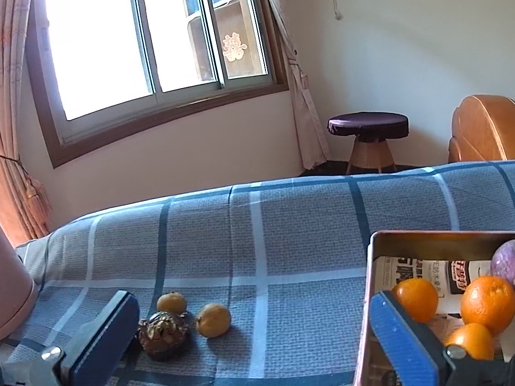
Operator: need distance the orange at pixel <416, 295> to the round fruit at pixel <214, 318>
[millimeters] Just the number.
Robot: 147
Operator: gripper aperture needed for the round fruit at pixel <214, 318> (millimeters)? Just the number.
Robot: 27
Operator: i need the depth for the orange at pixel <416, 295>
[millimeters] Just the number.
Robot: 161
